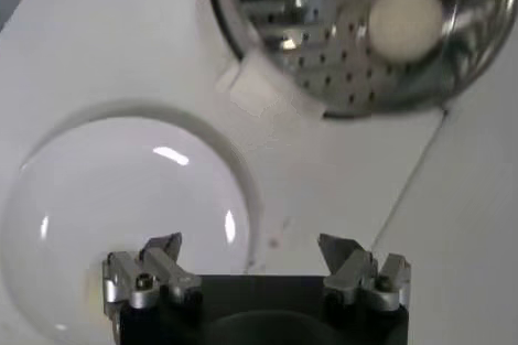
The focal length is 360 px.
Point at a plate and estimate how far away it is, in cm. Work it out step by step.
Position in the image: (126, 181)
Edges: (10, 295), (220, 158)
Span in pixels = sqrt((220 - 10)^2 + (295 - 158)^2) = 251 px
Real span ≈ 30.4 cm
Distance = focal length * real span / span in pixels = 360 * 30.4 / 251 = 43.6 cm
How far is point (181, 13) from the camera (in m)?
0.476
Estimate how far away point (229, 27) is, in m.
0.325
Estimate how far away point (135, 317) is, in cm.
13.6
